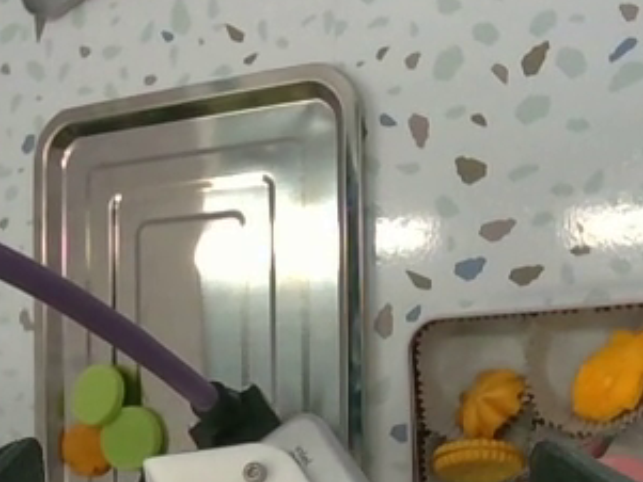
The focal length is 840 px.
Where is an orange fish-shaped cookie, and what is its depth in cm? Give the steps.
Pixel: (609, 380)
Edges: (606, 344), (642, 394)
Span in the image = √((642 − 606)² + (394 − 344)²) = 62 px
Actual span ≈ 3.1 cm
Depth = focal length × actual span / span in the image = 840 × 3.1 / 62 = 42.0 cm
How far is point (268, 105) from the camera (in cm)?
53.8
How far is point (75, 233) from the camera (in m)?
0.61
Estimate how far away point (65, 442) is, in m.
0.60
